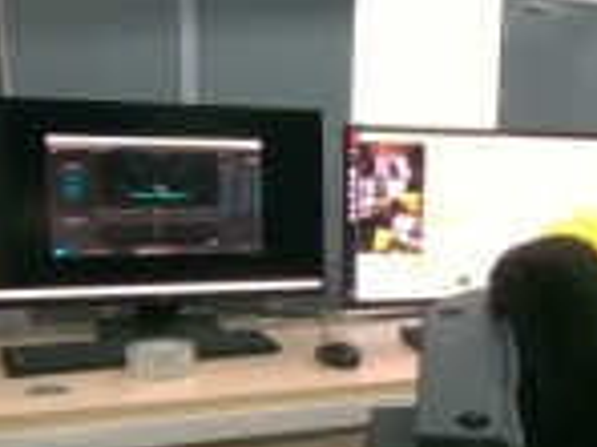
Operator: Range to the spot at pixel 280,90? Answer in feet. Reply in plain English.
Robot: Roughly 6.0 ft.
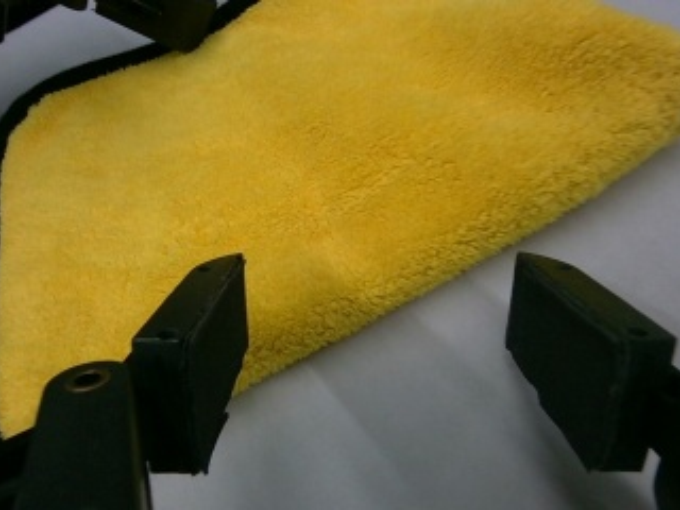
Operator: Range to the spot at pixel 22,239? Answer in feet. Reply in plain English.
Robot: Roughly 0.5 ft.
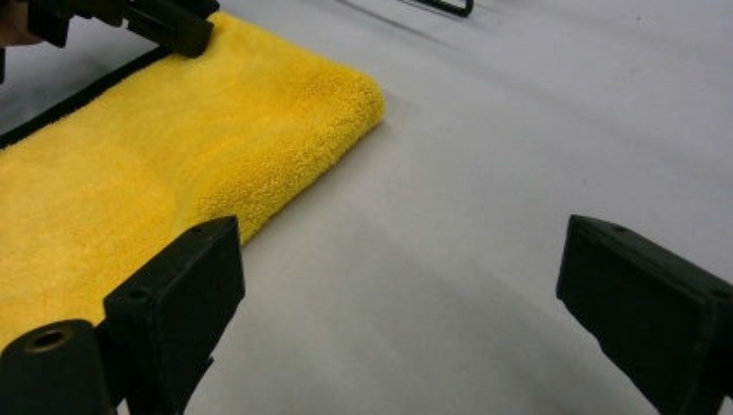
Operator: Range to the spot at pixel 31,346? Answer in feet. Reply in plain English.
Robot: Roughly 0.2 ft.
